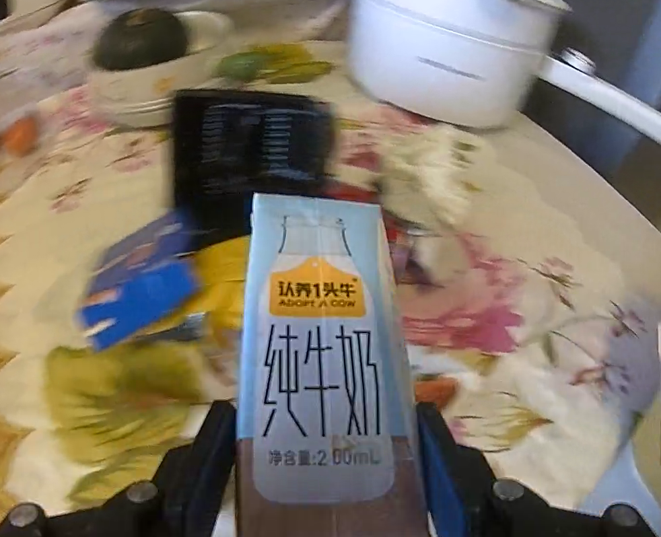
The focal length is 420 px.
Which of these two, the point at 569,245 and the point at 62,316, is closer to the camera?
the point at 62,316

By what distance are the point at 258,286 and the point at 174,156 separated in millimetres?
171

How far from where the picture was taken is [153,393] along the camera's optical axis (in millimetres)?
208

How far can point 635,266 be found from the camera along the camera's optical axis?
32.6cm

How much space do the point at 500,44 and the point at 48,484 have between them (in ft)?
1.592

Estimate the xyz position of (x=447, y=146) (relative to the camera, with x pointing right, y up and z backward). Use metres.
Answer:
(0.090, 0.095, -0.301)

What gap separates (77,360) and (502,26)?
0.431 metres

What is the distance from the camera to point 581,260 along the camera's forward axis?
1.042 feet

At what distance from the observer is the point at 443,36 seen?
333 mm

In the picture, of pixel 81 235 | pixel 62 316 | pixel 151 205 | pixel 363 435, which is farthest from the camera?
pixel 151 205

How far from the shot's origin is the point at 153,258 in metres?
0.198

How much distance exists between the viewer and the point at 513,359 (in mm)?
245

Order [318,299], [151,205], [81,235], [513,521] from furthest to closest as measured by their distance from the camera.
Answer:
[151,205]
[81,235]
[318,299]
[513,521]

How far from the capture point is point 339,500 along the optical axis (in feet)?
0.269

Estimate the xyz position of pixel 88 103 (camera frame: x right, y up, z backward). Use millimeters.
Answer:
(-272, 196, -387)

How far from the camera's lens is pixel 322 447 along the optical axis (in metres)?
0.089

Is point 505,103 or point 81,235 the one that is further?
point 505,103

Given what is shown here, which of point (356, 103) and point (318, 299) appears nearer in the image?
point (318, 299)

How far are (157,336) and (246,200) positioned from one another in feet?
0.320

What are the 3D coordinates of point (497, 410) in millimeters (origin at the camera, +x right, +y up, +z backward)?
(100, -82, -221)

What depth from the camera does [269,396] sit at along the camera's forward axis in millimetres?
95

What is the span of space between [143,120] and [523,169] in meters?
0.379

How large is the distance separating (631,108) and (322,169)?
0.427 metres
